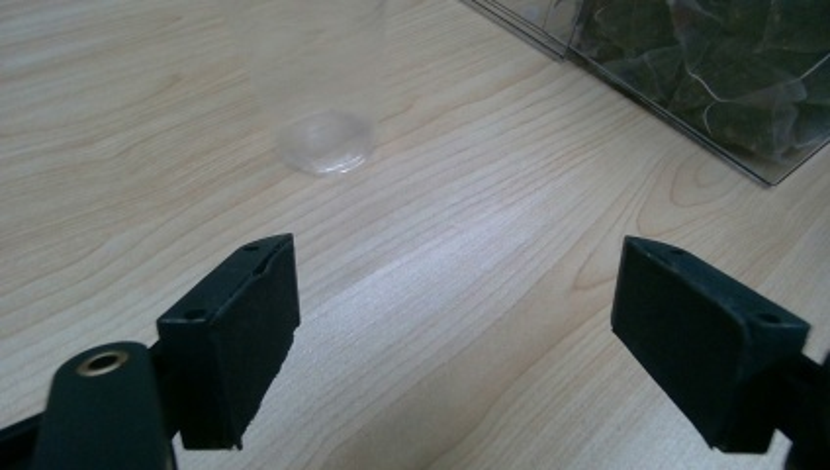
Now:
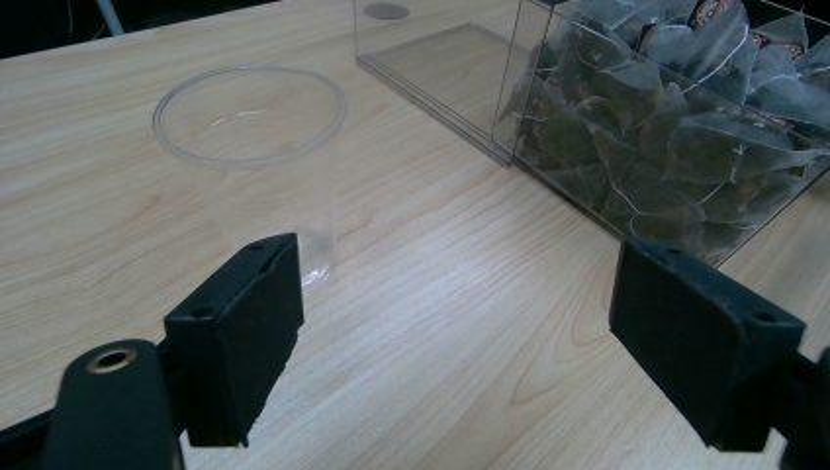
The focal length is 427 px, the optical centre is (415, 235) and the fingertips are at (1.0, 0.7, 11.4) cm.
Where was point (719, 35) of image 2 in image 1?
out of view
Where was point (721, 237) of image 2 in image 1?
[818, 123]
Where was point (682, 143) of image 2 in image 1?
[789, 2]
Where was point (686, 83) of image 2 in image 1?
out of view
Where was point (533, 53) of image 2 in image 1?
out of view
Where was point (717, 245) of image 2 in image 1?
[809, 135]
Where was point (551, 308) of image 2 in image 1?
[613, 199]
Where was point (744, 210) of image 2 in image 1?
out of view
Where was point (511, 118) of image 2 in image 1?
[570, 1]
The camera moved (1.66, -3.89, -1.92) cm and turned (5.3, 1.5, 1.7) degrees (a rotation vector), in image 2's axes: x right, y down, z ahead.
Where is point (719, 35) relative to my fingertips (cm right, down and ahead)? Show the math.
Match in image 1: out of view, so can't triangulate
Depth by eye ≈ 20.2 cm
Right of the camera ≈ 14.6 cm
Down from the camera ≈ -9.6 cm
From the fingertips = (right, down, depth) - fingertips = (14.6, -9.6, 20.2) - (1.0, 0.7, 11.4) = (13.6, -10.3, 8.8) cm
Between the fingers? no
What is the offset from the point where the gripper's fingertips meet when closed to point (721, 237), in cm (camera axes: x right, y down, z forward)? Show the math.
Match in image 1: (818, 123)
Lens distortion: small
With the camera's turn undone = (818, 123) rotated by (-5.3, -1.5, -1.7) degrees = (787, 155)
Shift in y = 155 - 237 = -82 px
Pixels from centre = 155 - 235 = -80 px
Depth = (focal length · move down - pixels from centre · move ahead) / shift = (427 · (-3.89) - (-80) · (-1.92)) / (-82) = (-1661.03 - 153.6) / (-82) = -1814.63 / (-82) = 22.1 cm
Right of the camera ≈ 16.0 cm
Down from the camera ≈ 0.1 cm
From the fingertips = (right, down, depth) - fingertips = (16.0, 0.1, 22.1) - (1.0, 0.7, 11.4) = (15.0, -0.6, 10.7) cm
Between the fingers? no
